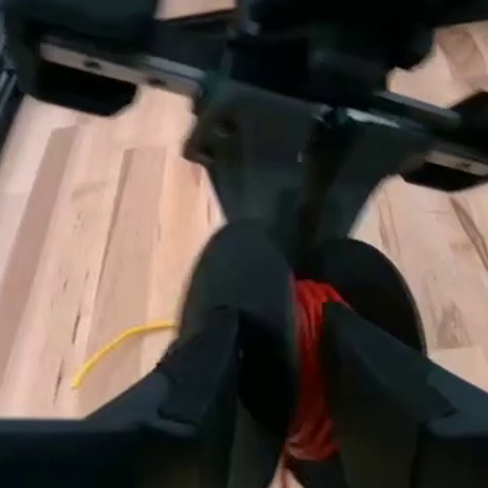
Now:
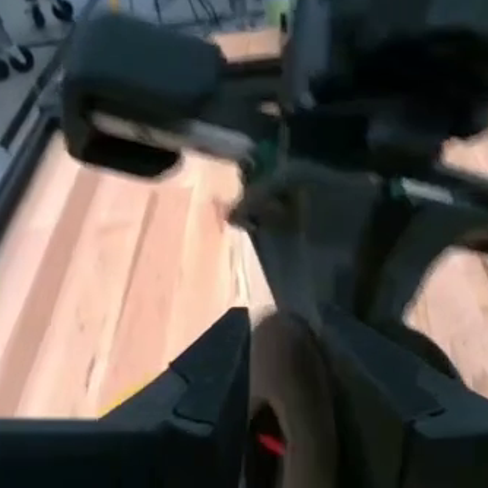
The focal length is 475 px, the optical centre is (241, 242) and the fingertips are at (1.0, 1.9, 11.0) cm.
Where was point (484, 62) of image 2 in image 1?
out of view
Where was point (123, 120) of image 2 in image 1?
[71, 52]
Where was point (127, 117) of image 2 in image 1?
[75, 49]
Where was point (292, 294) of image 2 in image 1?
[243, 221]
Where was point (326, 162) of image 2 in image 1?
[270, 89]
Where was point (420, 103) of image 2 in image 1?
[358, 26]
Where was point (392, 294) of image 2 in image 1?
[336, 217]
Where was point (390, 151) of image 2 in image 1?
[331, 75]
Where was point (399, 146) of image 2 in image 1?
[338, 70]
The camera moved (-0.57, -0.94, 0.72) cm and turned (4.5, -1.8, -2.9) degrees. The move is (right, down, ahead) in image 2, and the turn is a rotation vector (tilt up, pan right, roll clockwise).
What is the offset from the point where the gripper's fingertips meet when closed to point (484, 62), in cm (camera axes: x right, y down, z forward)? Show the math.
Same point in image 1: out of view, so can't triangulate
Estimated depth ≈ 11.7 cm
Right of the camera = (x − centre x) × depth / focal length = (484 − 241) × 11.7 / 475 = 6.0 cm
Down from the camera = (y − centre y) × depth / focal length = (62 − 242) × 11.7 / 475 = -4.4 cm
From the fingertips = (right, down, depth) − fingertips = (6.0, -4.4, 11.7) − (1.0, 1.9, 11.0) = (5.0, -6.3, 0.7) cm
Is that point where the fingertips would close? no
